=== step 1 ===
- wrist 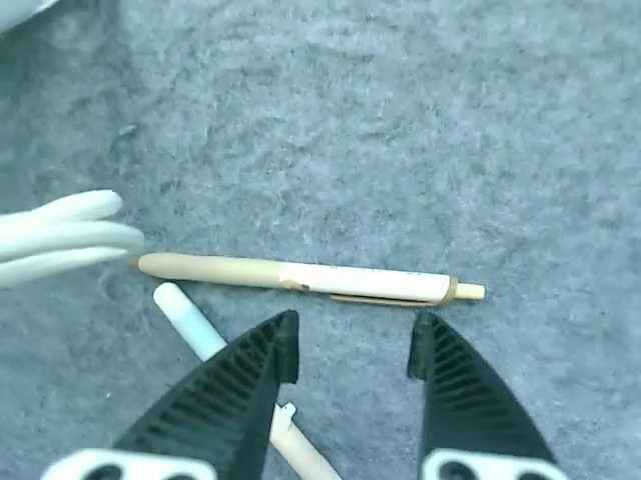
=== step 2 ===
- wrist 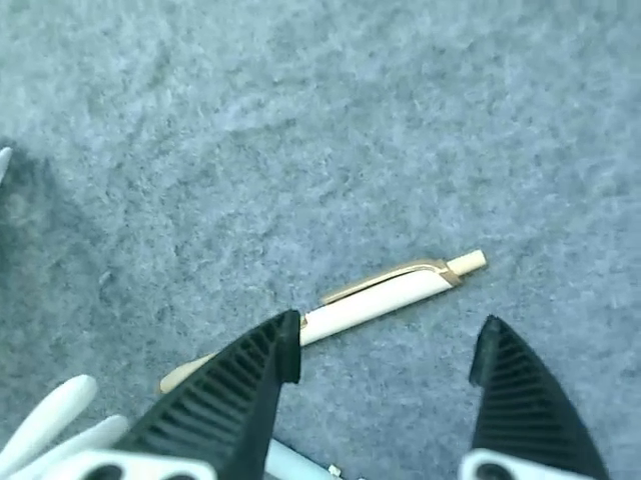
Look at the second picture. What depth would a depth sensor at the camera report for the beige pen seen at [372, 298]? About 6.2 inches.
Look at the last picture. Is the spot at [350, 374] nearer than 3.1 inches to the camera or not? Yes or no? No.
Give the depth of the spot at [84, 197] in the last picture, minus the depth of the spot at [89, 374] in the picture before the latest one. -1.2 inches.
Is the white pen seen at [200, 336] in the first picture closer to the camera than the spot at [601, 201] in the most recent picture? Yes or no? No.
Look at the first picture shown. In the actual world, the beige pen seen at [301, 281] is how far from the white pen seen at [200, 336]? About 2.0 inches.
